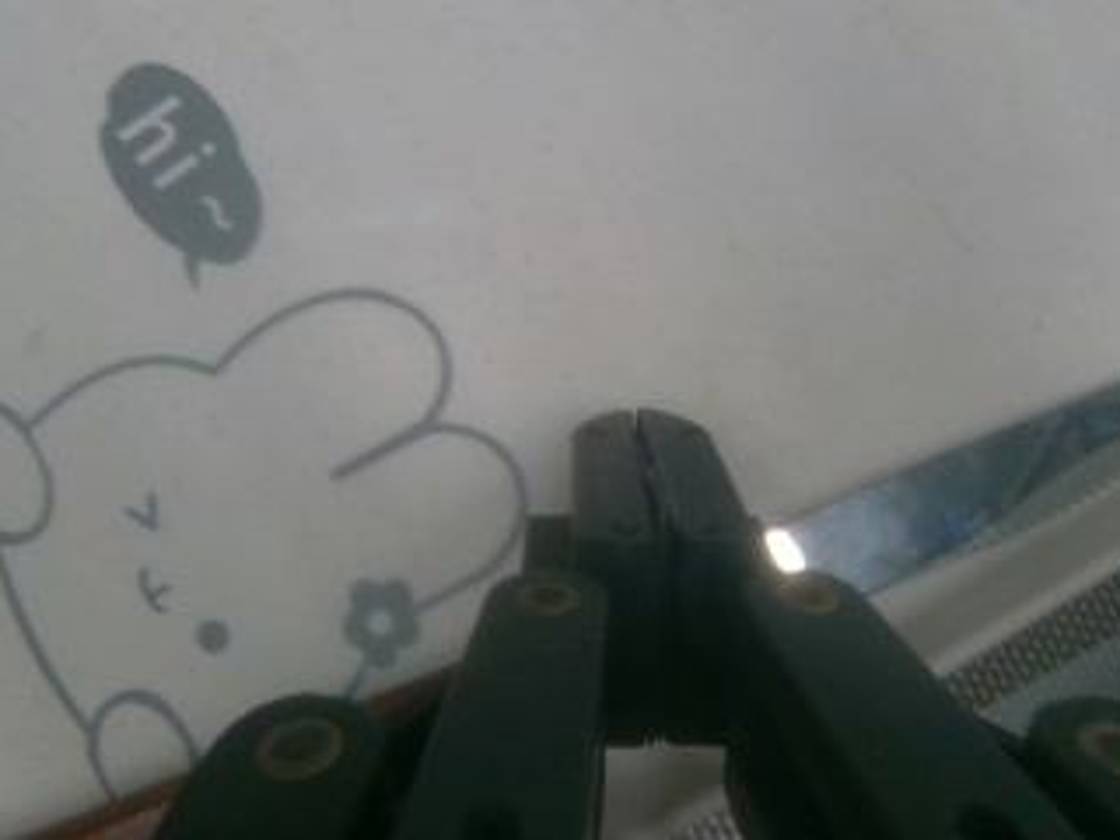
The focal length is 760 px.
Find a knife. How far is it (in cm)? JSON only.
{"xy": [1020, 474], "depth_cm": 11.9}
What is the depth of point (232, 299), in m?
0.114
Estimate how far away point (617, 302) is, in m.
0.116
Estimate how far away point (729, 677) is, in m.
0.074
